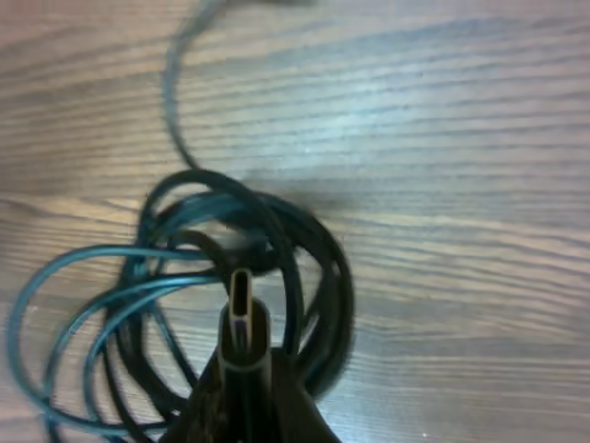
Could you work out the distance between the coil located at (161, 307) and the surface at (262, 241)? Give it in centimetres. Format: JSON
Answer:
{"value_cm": 8.8}
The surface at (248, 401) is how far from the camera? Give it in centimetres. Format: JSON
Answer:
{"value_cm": 7.0}
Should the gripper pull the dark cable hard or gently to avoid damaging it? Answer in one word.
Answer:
Gently
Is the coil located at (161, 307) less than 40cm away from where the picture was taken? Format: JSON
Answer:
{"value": true}
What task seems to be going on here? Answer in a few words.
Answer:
Handling a bundled cable
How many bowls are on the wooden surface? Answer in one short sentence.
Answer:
There are no bowls on the wooden surface.
